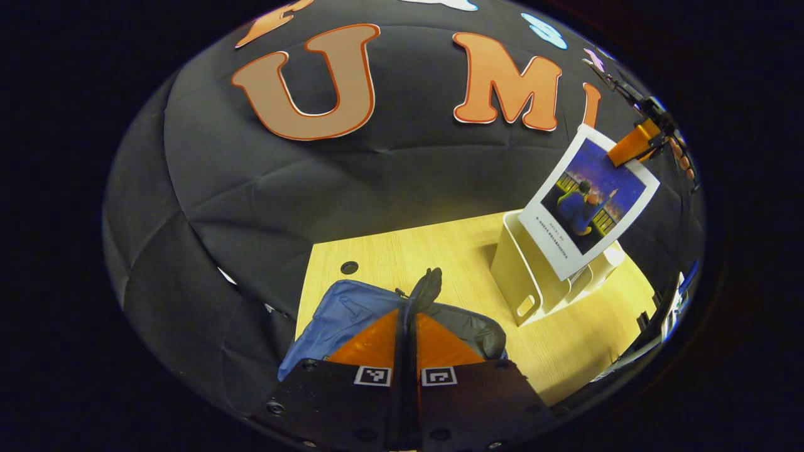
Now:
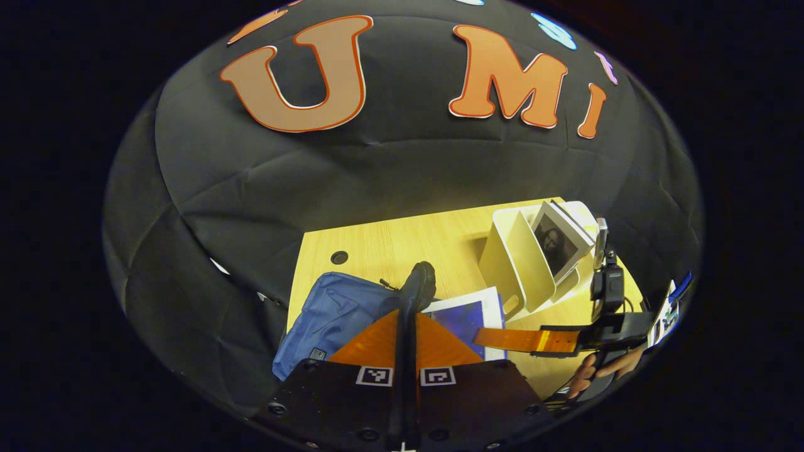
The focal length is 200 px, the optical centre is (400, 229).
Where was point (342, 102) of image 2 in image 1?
[352, 109]
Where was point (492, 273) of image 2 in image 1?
[505, 275]
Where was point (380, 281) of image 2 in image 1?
[396, 290]
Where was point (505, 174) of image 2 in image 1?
[511, 179]
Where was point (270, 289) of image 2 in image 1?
[278, 301]
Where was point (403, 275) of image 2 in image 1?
[414, 282]
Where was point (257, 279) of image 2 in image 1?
[264, 290]
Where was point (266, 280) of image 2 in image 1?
[274, 291]
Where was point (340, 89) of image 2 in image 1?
[350, 97]
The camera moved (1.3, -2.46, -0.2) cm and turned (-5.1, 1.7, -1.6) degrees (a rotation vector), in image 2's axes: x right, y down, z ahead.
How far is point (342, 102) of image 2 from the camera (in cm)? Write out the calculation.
Same point in image 1: (352, 109)
Lens distortion: too large to triangulate
Depth ≈ 29.2 cm
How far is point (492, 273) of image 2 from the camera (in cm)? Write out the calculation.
Same point in image 1: (505, 275)
Lens distortion: too large to triangulate
Depth ≈ 44.4 cm
